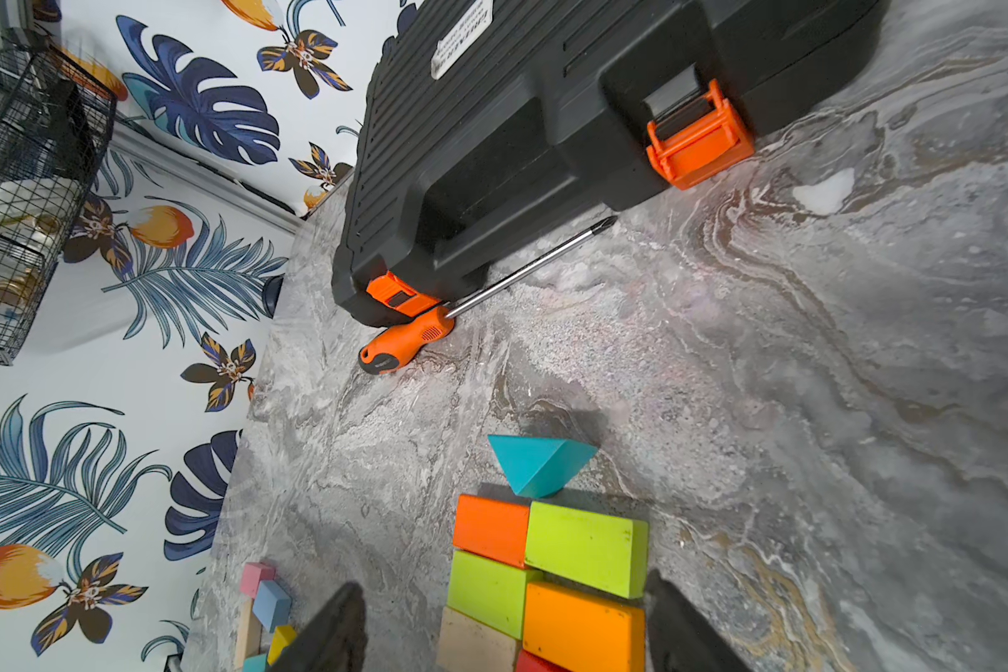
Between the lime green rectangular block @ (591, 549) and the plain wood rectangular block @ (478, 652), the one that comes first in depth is the lime green rectangular block.
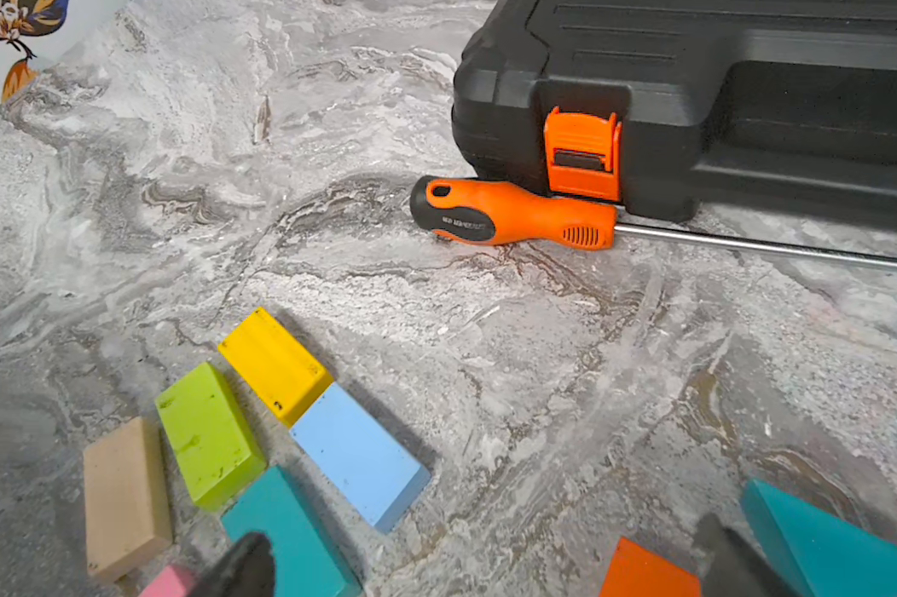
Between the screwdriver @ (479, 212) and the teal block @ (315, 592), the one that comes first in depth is the teal block.
